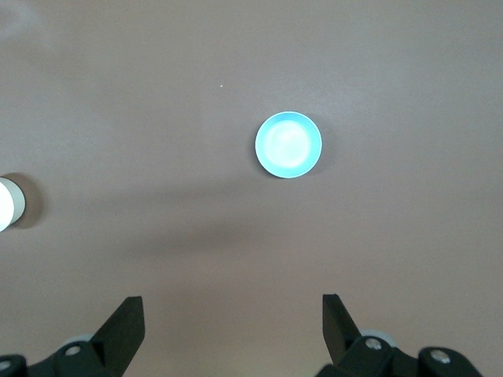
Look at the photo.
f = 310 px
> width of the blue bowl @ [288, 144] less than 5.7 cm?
no
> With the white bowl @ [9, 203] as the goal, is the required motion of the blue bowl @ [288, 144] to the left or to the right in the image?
left
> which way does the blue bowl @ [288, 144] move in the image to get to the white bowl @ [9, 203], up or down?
down
